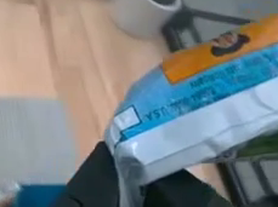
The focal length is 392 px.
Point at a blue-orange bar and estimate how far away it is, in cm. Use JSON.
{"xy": [244, 95], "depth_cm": 8.2}
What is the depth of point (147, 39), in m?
0.679
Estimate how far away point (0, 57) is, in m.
0.514
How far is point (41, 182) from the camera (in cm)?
44.7
